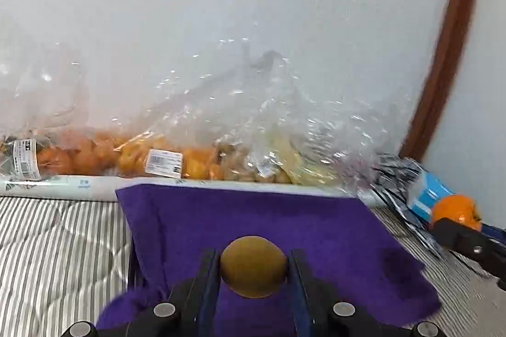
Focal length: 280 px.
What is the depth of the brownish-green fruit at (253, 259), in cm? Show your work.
True size ≈ 2.7 cm
Edge pixels: (253, 235), (253, 298)
Size in pixels = 298 - 235 = 63 px
Depth = focal length * true size / size in pixels = 280 * 2.7 / 63 = 12.0 cm
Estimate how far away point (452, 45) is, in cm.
53.6
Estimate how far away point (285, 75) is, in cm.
49.0
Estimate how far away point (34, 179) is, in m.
0.281
